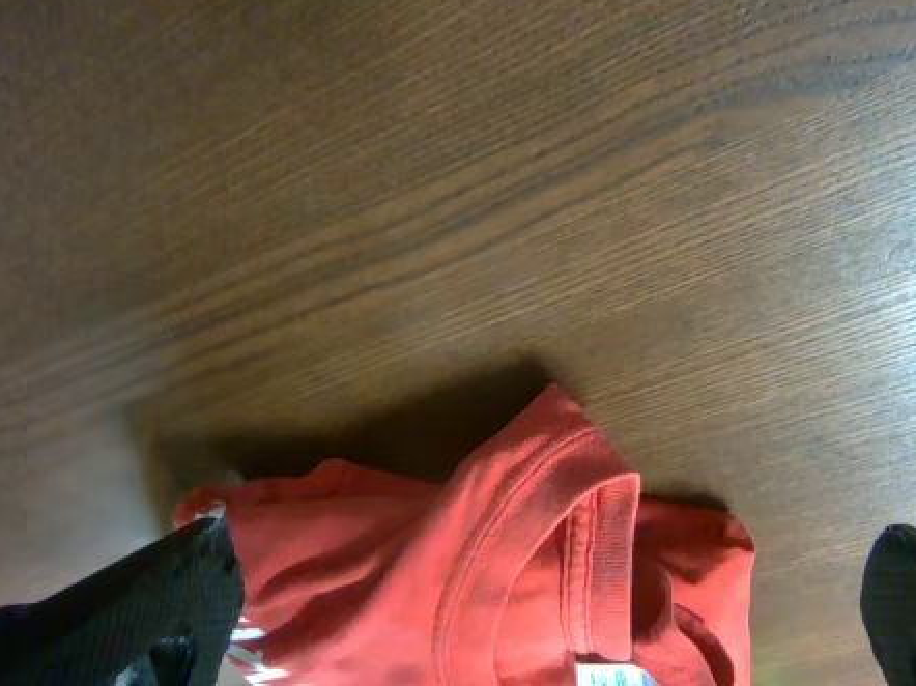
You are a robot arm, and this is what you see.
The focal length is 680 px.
The planar move that aligns the end effector with the T-shirt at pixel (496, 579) is 20 mm left and 111 mm down.
To be level with the T-shirt, the gripper must still advance 102 mm.
